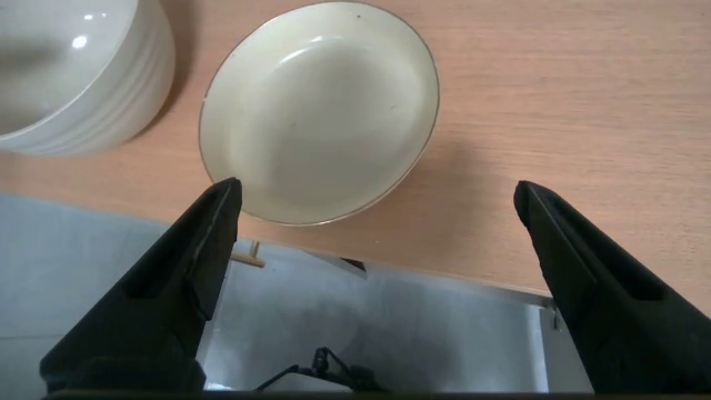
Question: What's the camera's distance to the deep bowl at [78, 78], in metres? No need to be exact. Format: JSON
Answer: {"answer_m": 0.29}

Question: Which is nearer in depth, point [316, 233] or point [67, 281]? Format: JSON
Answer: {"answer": "point [316, 233]"}

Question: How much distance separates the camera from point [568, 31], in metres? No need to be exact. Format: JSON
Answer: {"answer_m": 0.25}

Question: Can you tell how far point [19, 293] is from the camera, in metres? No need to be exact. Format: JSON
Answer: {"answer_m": 0.53}

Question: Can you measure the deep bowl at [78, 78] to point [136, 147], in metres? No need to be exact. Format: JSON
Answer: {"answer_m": 0.07}

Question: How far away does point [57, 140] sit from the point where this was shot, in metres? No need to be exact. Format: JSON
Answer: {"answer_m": 0.22}

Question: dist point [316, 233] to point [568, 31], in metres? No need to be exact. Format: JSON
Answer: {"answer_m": 0.22}

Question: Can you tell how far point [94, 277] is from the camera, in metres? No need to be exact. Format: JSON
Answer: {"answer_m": 0.63}

